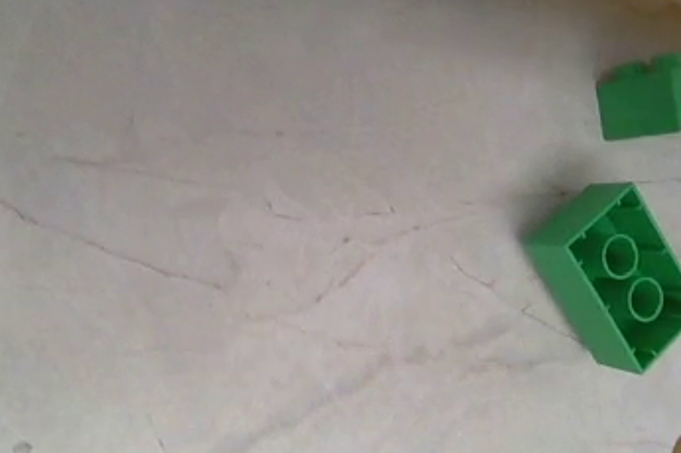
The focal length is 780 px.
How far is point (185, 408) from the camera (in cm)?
20.3
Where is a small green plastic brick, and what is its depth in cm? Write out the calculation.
Location: (607, 266)
Edge pixels: (571, 202), (661, 353)
Size in the image = √((661 - 571)² + (353 - 202)²) = 176 px
Real size ≈ 5.2 cm
Distance = focal length × real size / size in the image = 780 × 5.2 / 176 = 23.0 cm
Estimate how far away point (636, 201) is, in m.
0.229
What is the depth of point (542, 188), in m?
0.244
